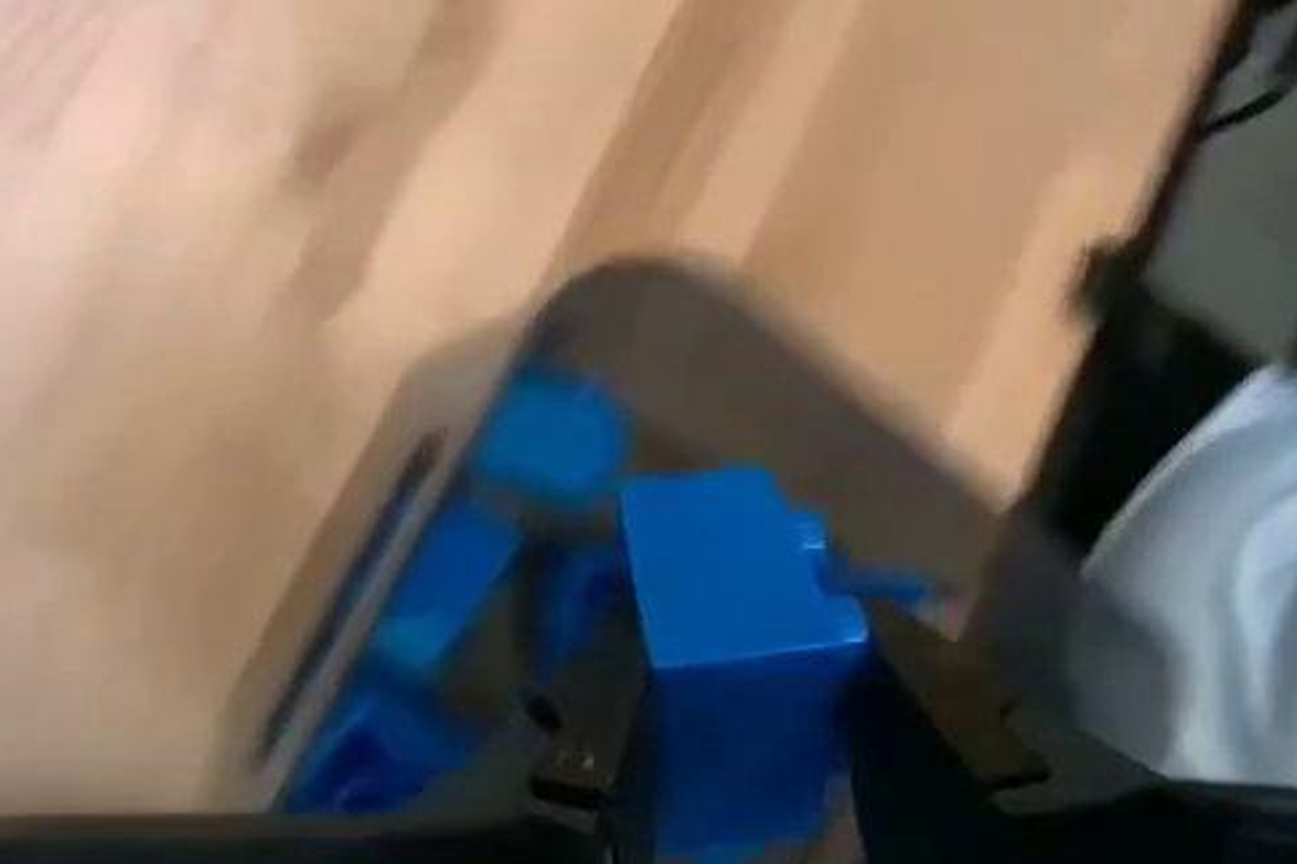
Do you know how wide the blue block seen at (758, 640) is?
21 millimeters
How far does the blue block seen at (758, 640) extend at its longest?
43 millimeters
